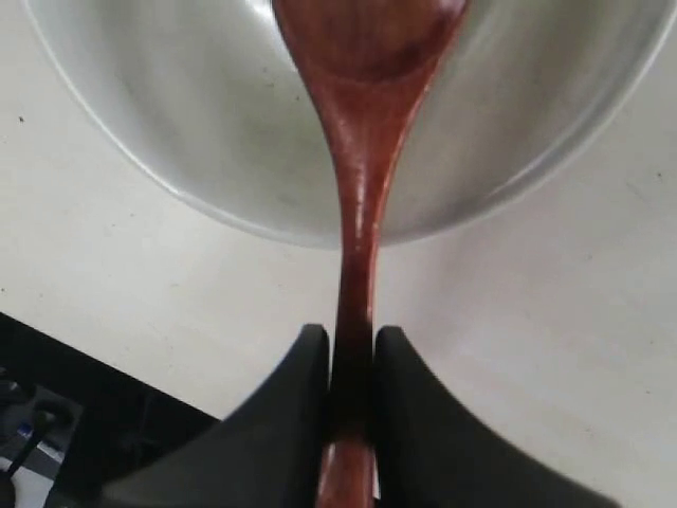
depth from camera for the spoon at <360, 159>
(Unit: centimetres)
11 centimetres.

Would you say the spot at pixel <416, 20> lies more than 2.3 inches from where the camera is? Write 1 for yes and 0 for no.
1

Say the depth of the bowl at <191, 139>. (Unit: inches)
5 inches.

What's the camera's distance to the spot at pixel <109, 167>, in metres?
0.19 metres.

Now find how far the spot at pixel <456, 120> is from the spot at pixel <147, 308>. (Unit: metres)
0.15 metres.

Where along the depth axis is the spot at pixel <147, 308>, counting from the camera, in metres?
0.23 metres.

